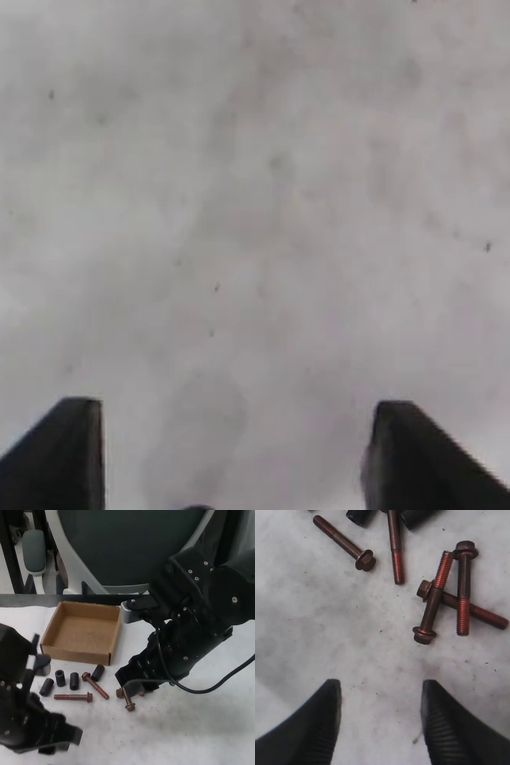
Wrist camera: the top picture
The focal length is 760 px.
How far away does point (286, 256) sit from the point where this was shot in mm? ~182 mm.
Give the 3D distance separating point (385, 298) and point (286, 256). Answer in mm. ~28 mm.
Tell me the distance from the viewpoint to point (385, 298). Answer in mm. ~189 mm.
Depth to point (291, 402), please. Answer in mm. ~183 mm.
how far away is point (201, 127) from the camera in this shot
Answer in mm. ~176 mm.
